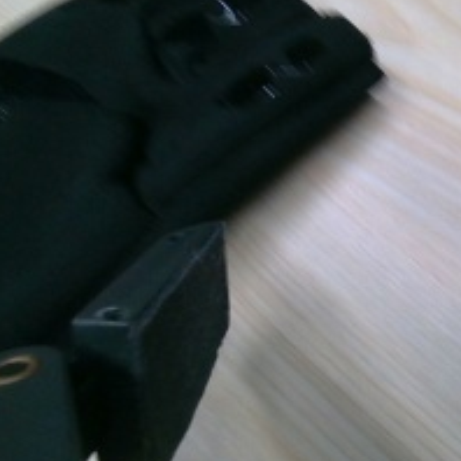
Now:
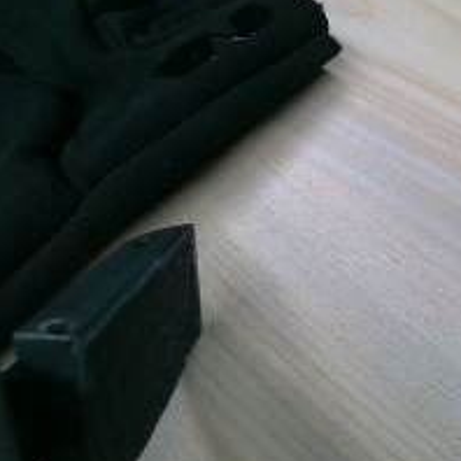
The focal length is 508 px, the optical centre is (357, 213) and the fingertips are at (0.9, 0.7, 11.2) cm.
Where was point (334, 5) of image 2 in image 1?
[377, 33]
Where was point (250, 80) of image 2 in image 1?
[303, 108]
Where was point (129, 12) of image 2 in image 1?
[189, 43]
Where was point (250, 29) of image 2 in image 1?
[302, 58]
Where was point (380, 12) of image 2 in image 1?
[421, 40]
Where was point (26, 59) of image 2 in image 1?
[98, 88]
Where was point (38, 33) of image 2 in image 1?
[108, 64]
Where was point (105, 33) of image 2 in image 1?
[169, 64]
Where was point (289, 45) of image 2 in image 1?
[338, 73]
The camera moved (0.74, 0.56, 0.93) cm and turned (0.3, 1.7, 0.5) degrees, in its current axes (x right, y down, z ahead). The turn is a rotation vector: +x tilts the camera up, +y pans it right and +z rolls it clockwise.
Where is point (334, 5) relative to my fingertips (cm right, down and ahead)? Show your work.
Match in image 1: (377, 33)
Lens distortion: small
With the camera's turn undone = (377, 33) rotated by (-0.3, -1.7, -0.5) degrees = (360, 36)
Shift in y = 36 − 5 = 31 px
Pixels from centre = 36 − 213 = -177 px
Depth = (focal length × move down − pixels from centre × move ahead) ÷ shift = (508 × 0.56 − (-177) × 0.93) ÷ 31 = (284.48 − (-164.61)) ÷ 31 = 449.09 ÷ 31 = 14.5 cm
Right of the camera = (x − centre x) × depth ÷ focal length = (334 − 357) × 14.5 ÷ 508 = -0.7 cm
Down from the camera = (y − centre y) × depth ÷ focal length = (5 − 213) × 14.5 ÷ 508 = -5.9 cm
From the fingertips = (right, down, depth) − fingertips = (-0.7, -5.9, 14.5) − (0.9, 0.7, 11.2) = (-1.6, -6.6, 3.3) cm
Between the fingers? no
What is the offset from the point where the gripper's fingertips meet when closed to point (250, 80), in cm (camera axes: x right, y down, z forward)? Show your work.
Match in image 1: (303, 108)
Lens distortion: small
With the camera's turn undone = (303, 108) rotated by (-0.3, -1.7, -0.5) degrees = (287, 111)
Shift in x = 287 − 250 = 37 px
Pixels from centre = 287 − 357 = -70 px
Depth = (focal length × move right − pixels from centre × move ahead) ÷ shift = (508 × 0.74 − (-70) × 0.93) ÷ 37 = (375.92 − (-65.1)) ÷ 37 = 441.02 ÷ 37 = 11.9 cm
Right of the camera = (x − centre x) × depth ÷ focal length = (250 − 357) × 11.9 ÷ 508 = -2.5 cm
Down from the camera = (y − centre y) × depth ÷ focal length = (80 − 213) × 11.9 ÷ 508 = -3.1 cm
From the fingertips = (right, down, depth) − fingertips = (-2.5, -3.1, 11.9) − (0.9, 0.7, 11.2) = (-3.4, -3.8, 0.7) cm
Between the fingers? no
